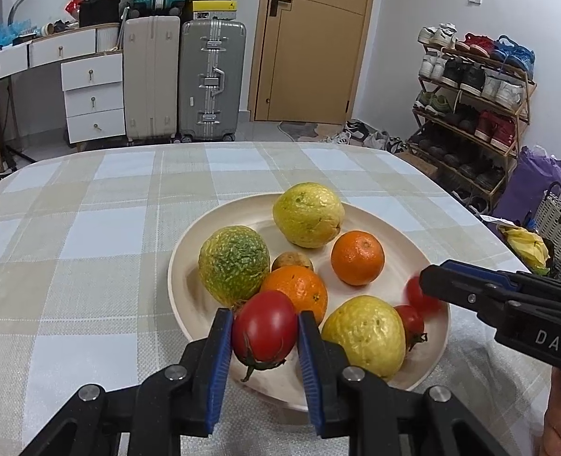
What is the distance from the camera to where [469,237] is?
1.043 feet

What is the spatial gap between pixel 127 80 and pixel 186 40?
0.367 metres

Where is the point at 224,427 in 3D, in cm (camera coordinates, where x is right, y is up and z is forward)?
(-2.7, -10.1, 11.9)

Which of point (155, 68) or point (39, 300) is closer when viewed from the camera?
point (39, 300)

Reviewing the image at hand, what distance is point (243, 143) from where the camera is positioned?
0.434m

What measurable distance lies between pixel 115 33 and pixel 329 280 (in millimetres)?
1603

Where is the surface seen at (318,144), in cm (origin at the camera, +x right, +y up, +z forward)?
(6.5, 14.4, 48.2)

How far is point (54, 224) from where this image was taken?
0.218m

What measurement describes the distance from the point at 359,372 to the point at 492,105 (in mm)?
1505

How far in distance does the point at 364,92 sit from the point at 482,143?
4.349ft

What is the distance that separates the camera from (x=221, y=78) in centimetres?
136.4

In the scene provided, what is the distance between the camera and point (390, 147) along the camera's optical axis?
69.99 inches

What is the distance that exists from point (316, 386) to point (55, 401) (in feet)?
0.479

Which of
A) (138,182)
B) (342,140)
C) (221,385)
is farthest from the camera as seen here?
(342,140)

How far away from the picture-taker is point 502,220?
681 millimetres

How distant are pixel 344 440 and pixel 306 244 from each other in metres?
0.145

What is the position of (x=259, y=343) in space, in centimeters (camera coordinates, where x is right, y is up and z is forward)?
(-0.7, -4.3, 10.2)

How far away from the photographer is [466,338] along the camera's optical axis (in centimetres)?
18.6

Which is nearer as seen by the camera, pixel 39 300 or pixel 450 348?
pixel 39 300

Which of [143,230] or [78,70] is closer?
[143,230]

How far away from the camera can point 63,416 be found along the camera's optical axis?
0.047 m

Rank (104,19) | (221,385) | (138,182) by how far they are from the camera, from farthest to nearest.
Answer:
(104,19) → (138,182) → (221,385)

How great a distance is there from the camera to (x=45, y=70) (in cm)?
115.7
